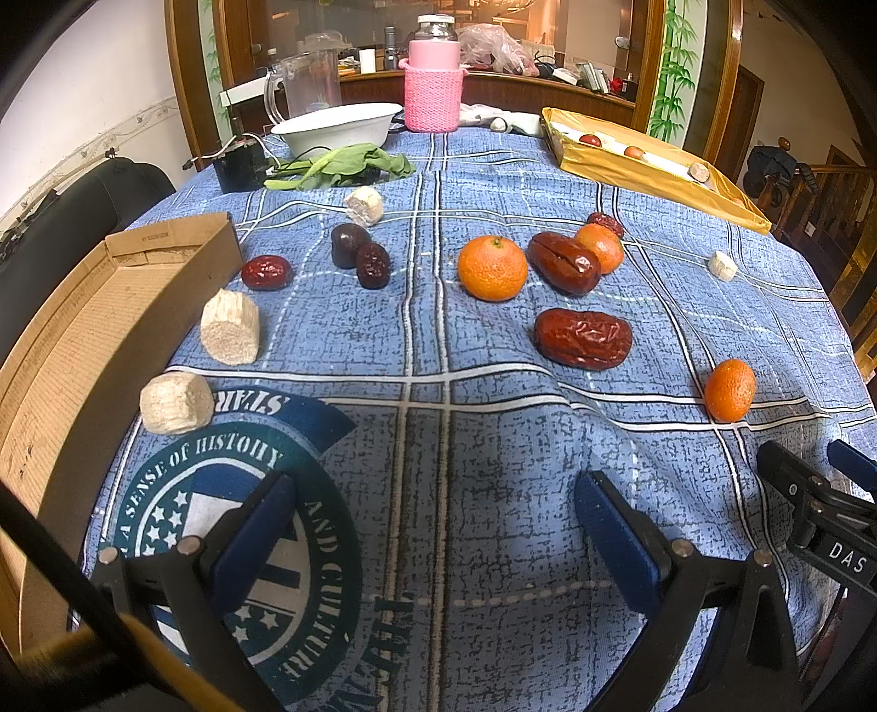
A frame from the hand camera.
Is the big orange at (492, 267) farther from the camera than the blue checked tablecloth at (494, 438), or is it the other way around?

big orange

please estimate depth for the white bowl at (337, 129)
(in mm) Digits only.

251

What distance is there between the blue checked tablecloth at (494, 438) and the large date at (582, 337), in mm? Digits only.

55

